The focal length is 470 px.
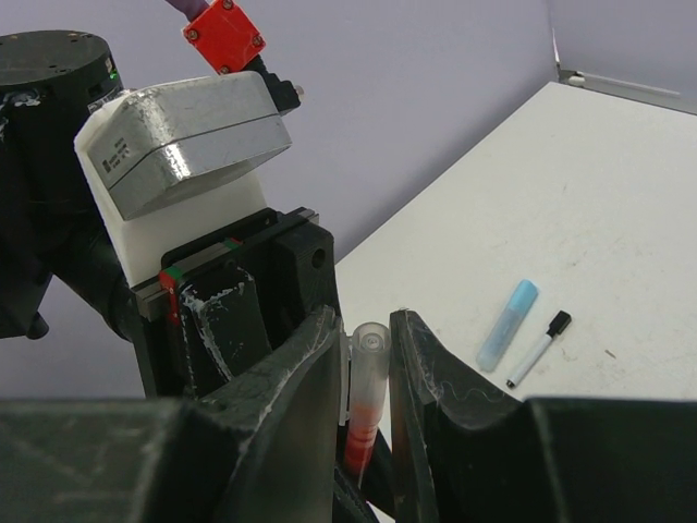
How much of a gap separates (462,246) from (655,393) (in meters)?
0.298

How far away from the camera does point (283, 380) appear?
88mm

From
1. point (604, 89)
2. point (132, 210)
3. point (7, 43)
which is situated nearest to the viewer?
point (132, 210)

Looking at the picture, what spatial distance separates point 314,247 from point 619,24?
0.725m

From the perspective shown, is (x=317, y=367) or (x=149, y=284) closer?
(x=317, y=367)

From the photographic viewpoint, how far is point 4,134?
16.9cm

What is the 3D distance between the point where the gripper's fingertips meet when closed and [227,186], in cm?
6.8

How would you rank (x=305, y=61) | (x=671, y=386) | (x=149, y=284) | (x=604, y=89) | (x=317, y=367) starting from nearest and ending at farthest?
(x=317, y=367) → (x=149, y=284) → (x=671, y=386) → (x=305, y=61) → (x=604, y=89)

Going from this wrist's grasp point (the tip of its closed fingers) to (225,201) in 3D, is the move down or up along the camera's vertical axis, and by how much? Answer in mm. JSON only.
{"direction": "up", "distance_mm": 40}

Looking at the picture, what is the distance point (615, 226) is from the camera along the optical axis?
1.831ft

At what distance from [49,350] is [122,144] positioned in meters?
0.611

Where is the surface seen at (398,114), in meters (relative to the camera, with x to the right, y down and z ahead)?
(0.076, -0.221, 0.711)

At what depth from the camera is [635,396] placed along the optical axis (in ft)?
1.418

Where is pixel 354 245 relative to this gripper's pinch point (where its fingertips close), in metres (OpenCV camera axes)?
(0.006, -0.044, 0.634)

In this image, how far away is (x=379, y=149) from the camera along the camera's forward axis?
0.723 meters

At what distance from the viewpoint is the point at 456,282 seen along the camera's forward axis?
2.025ft

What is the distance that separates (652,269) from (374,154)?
1.334ft

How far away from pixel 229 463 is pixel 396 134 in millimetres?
724

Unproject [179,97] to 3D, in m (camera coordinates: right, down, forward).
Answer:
(-0.041, -0.040, 0.118)

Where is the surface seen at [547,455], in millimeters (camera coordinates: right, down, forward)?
(13, 13, 30)

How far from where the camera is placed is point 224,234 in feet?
0.565

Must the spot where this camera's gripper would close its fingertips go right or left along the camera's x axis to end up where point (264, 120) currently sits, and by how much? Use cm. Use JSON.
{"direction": "left", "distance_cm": 2.9}

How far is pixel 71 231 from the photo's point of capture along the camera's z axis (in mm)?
213

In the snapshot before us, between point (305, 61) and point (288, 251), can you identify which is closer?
point (288, 251)

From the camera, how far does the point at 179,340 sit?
0.162 meters

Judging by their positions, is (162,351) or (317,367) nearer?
(317,367)

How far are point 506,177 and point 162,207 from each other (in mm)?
632
